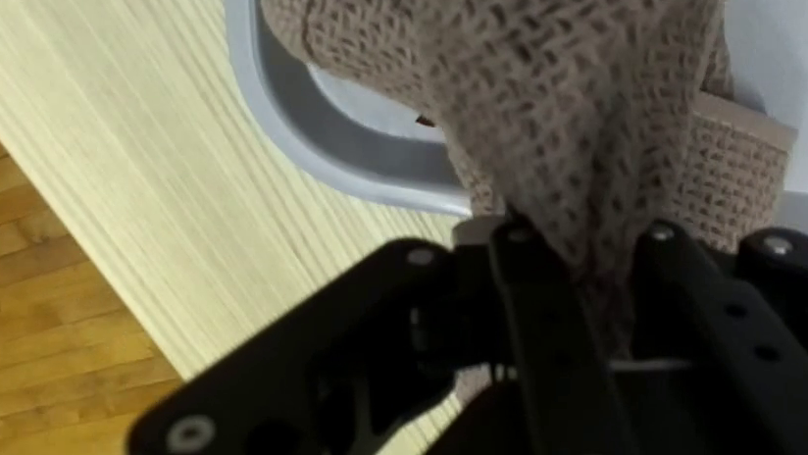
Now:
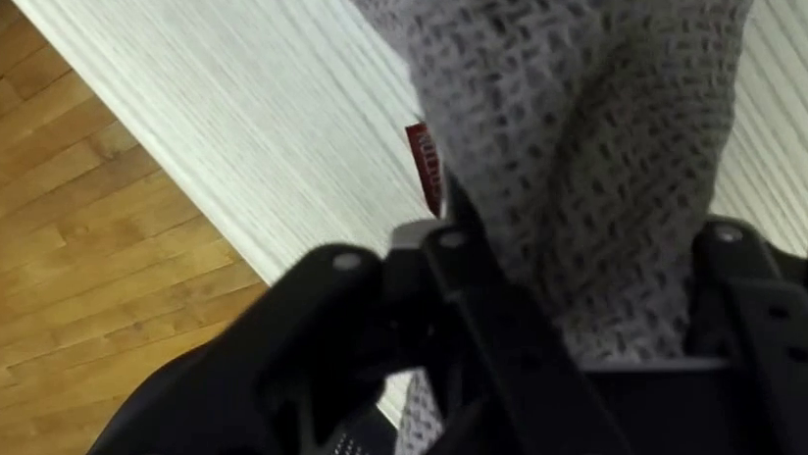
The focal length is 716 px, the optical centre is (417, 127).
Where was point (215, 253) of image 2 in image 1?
[136, 345]
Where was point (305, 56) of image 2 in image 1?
hidden
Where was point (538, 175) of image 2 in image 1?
moved
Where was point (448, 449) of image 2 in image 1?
on the gripper
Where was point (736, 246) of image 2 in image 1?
on the gripper
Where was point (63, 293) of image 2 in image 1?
out of view
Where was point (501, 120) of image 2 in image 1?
moved
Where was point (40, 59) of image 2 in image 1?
out of view
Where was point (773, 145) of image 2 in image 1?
out of view
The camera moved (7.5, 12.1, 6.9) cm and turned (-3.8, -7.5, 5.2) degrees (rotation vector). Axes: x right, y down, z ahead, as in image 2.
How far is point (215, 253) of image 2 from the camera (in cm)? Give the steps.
Same point in image 1: (136, 345)
Lens distortion: small
Without the rotation = (136, 345) rotated by (3.8, 7.5, -5.2) degrees = (261, 306)
Disparity in y = 306 - 253 = 53 px
Pixels from centre = 306 - 127 = 179 px
Depth = (focal length * move down - pixels from centre * move ahead) / disparity = (716 * 12.1 - 179 * 6.9) / 53 = (8663.6 - 1235.1) / 53 = 7428.5 / 53 = 140.2 cm
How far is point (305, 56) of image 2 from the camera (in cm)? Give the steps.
Same point in image 1: hidden, so can't triangulate
Estimated depth ~ 25.2 cm
